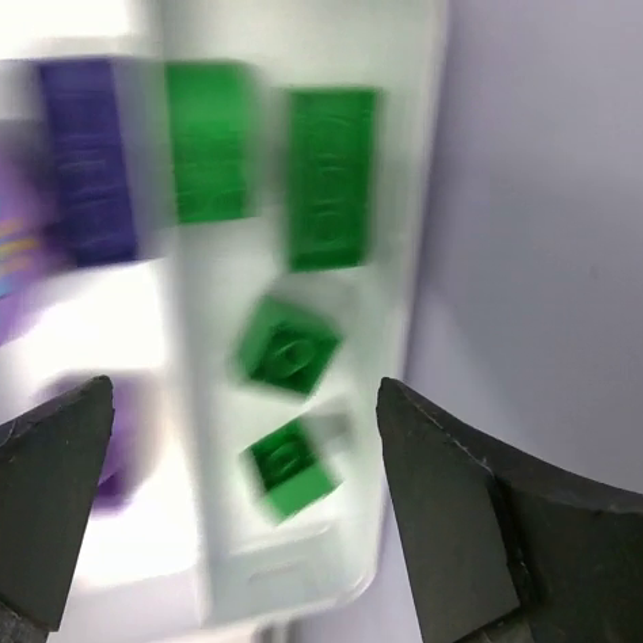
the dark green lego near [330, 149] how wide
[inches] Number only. 1.2
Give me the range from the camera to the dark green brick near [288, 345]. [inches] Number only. 8.0
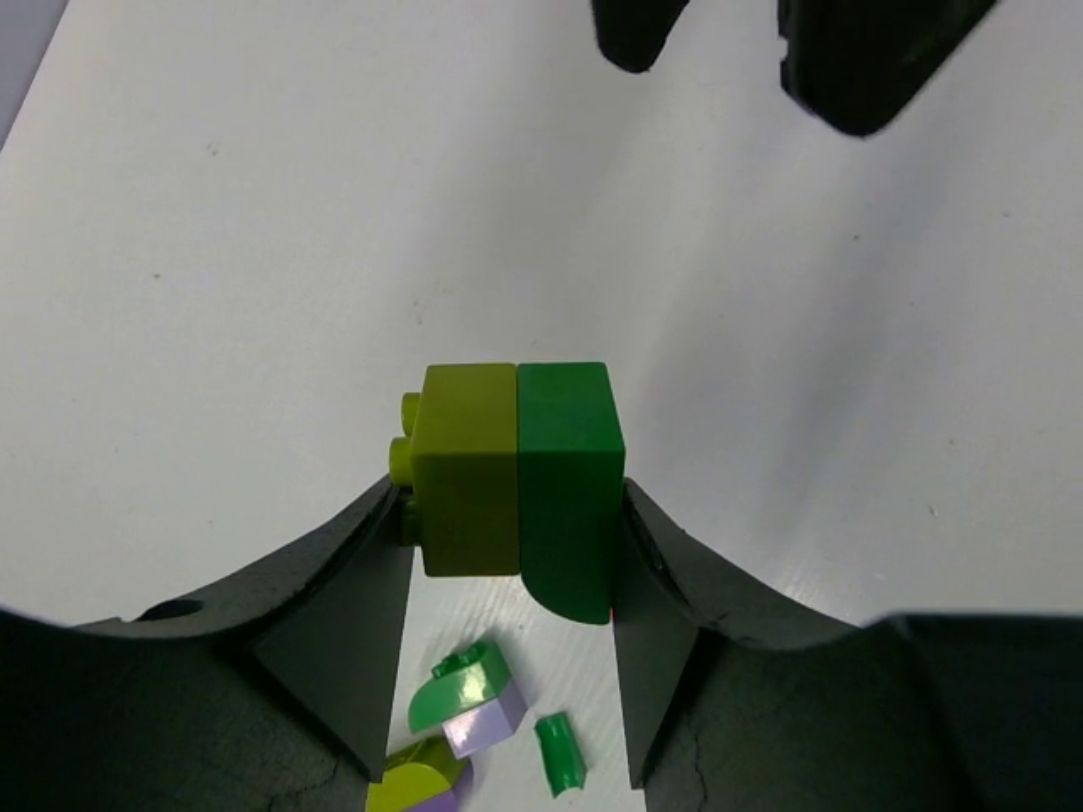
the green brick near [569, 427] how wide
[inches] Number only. 0.7
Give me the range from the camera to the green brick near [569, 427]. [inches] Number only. 4.9
